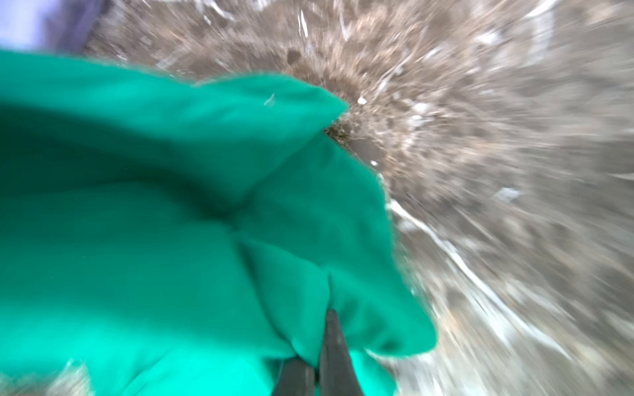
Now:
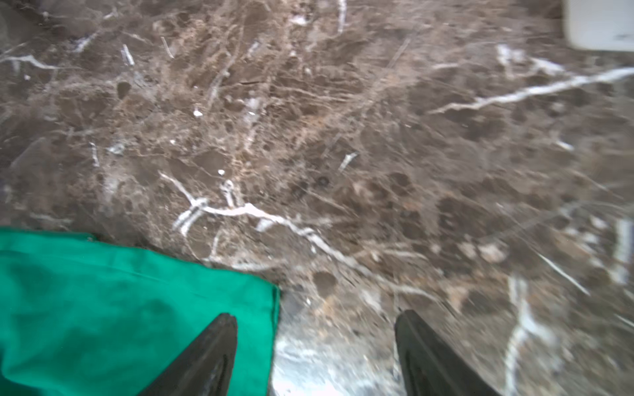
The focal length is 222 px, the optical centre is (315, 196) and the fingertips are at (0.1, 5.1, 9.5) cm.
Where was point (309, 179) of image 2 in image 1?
[462, 198]
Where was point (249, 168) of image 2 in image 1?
[402, 169]
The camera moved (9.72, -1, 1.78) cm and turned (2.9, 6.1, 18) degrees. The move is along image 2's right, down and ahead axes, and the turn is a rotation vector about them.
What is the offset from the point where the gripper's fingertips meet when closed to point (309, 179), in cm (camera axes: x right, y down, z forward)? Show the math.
In image 1: (462, 198)
Lens distortion: small
Without the rotation = (462, 198) rotated by (-2.9, -6.1, -18) degrees = (426, 169)
Disparity in x = 426 - 309 = 117 px
Pixels from centre = 426 - 315 = 111 px
Depth = (focal length * move right - pixels from centre * move ahead) / disparity = (222 * 9.72 - 111 * 1.78) / 117 = (2157.84 - 197.58) / 117 = 1960.26 / 117 = 16.8 cm
Right of the camera = (x - centre x) * depth / focal length = (309 - 315) * 16.8 / 222 = -0.5 cm
Down from the camera = (y - centre y) * depth / focal length = (179 - 196) * 16.8 / 222 = -1.3 cm
Offset = (right, down, depth) - fingertips = (-0.5, -1.3, 16.8) - (0.1, 5.1, 9.5) = (-0.6, -6.4, 7.3) cm
Is that point where the fingertips would close? no
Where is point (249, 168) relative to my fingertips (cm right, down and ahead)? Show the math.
In image 1: (402, 169)
Lens distortion: small
Without the rotation = (402, 169) rotated by (-2.9, -6.1, -18) degrees = (365, 160)
Disparity in x = 365 - 249 = 116 px
Pixels from centre = 365 - 315 = 50 px
Depth = (focal length * move right - pixels from centre * move ahead) / disparity = (222 * 9.72 - 50 * 1.78) / 116 = (2157.84 - 89) / 116 = 2068.84 / 116 = 17.8 cm
Right of the camera = (x - centre x) * depth / focal length = (249 - 315) * 17.8 / 222 = -5.3 cm
Down from the camera = (y - centre y) * depth / focal length = (168 - 196) * 17.8 / 222 = -2.2 cm
Offset = (right, down, depth) - fingertips = (-5.3, -2.2, 17.8) - (0.1, 5.1, 9.5) = (-5.4, -7.3, 8.3) cm
Is that point where the fingertips would close? no
